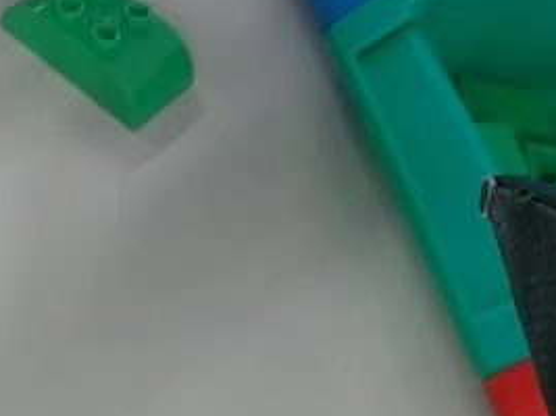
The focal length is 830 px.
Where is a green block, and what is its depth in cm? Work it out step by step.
Position in the image: (100, 36)
Edge pixels: (71, 82), (136, 0)
Apparent size = sqrt((136 - 71)^2 + (82 - 0)^2) = 105 px
True size: about 3.4 cm
Distance from the camera = focal length * true size / apparent size = 830 * 3.4 / 105 = 26.9 cm
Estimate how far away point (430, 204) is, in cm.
23.7
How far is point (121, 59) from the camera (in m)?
0.26
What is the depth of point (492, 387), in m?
0.22
